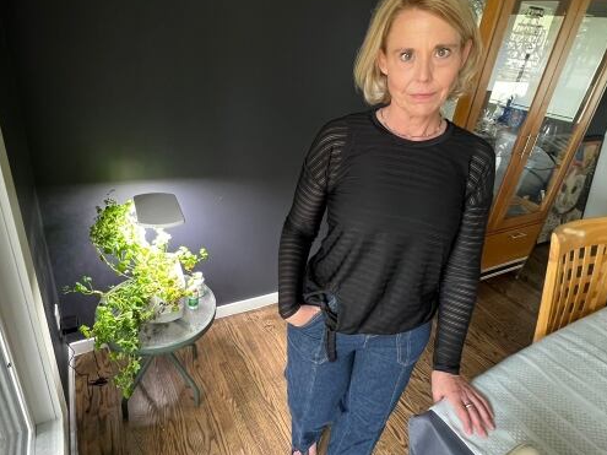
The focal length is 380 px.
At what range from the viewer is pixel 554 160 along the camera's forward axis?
8.06ft

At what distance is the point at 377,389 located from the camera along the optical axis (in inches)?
42.6

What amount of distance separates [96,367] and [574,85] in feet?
9.73

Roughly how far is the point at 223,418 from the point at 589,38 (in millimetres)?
2672

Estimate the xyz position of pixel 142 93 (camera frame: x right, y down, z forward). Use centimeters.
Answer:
(-60, -50, 136)

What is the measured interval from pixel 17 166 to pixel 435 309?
3.85 ft

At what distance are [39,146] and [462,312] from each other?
142 centimetres

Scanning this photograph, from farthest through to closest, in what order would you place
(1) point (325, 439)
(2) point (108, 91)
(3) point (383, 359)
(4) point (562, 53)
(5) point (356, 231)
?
1. (4) point (562, 53)
2. (1) point (325, 439)
3. (2) point (108, 91)
4. (3) point (383, 359)
5. (5) point (356, 231)

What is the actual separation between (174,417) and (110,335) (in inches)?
23.0

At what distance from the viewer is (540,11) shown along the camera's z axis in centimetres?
184

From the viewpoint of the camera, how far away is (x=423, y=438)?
803 millimetres

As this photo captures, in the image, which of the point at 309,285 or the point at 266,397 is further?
the point at 266,397

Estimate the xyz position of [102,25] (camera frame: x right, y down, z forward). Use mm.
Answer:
(-672, -674, 1206)

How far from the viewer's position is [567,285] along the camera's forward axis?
119 centimetres

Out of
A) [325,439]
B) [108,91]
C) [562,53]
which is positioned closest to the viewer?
[108,91]

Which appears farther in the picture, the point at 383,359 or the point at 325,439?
the point at 325,439

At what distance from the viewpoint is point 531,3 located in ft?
5.79

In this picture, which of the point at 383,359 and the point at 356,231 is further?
the point at 383,359

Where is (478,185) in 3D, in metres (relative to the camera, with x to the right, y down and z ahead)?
(0.39, -0.09, 0.88)

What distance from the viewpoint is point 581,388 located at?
88 cm

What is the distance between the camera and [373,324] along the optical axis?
966mm

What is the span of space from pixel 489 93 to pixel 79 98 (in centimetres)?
183

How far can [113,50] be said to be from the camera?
1.26m
